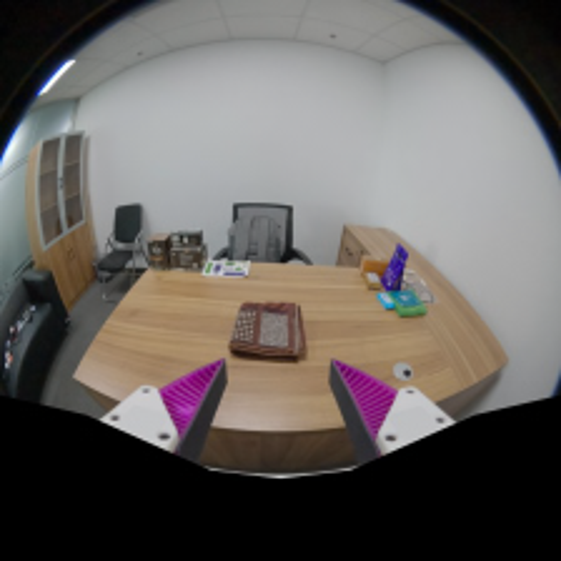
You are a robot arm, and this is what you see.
Q1. Please work out how wide the brown patterned towel is. Roughly is fine.
A1. 18 cm

Q2. The brown patterned towel is how far from the camera? Roughly is fine.
A2. 57 cm

